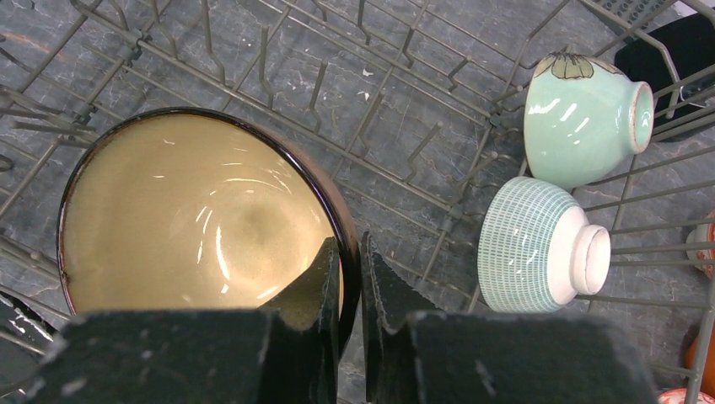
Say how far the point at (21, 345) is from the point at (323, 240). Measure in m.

0.281 m

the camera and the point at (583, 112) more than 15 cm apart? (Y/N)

Y

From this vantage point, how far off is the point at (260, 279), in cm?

19.1 cm

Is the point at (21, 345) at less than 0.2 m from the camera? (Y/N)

N

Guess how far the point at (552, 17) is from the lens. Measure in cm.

42.1 cm

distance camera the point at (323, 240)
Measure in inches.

6.8 in

